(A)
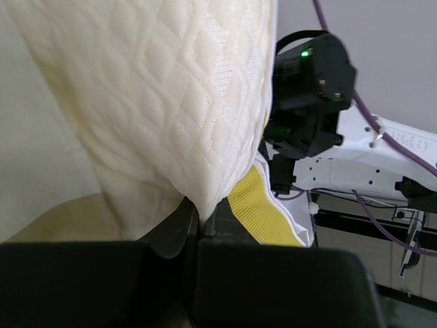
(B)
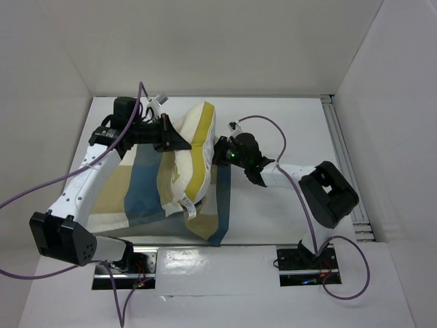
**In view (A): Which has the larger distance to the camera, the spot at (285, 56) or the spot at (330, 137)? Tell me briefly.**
The spot at (330, 137) is farther.

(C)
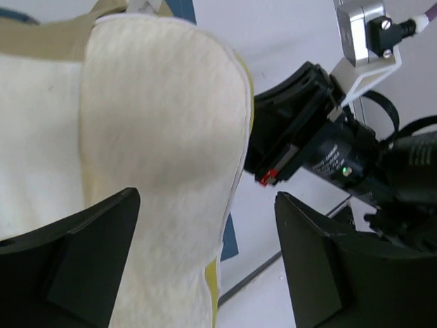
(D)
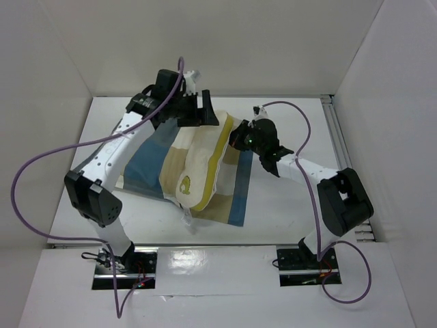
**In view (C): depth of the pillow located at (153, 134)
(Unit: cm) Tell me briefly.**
19.0 cm, roughly.

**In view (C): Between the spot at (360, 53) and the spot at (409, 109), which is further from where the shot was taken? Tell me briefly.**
The spot at (409, 109), it's more distant.

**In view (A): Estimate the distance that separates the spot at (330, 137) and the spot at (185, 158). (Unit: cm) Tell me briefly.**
Roughly 24.2 cm in a straight line.

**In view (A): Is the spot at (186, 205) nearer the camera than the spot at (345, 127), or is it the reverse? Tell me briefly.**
The spot at (186, 205), by the look of it.

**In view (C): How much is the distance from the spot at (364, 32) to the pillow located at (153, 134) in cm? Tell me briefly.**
Straight line: 16.0 cm.

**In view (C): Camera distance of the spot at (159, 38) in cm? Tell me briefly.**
Close to 18.3 cm.

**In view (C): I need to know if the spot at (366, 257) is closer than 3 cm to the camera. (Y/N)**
N

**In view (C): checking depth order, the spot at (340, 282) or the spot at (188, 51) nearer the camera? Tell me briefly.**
The spot at (340, 282) is closer to the camera.

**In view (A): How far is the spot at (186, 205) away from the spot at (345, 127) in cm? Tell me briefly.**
Close to 26.4 cm.

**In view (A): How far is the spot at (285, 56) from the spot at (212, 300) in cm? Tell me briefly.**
The distance is about 25.6 cm.

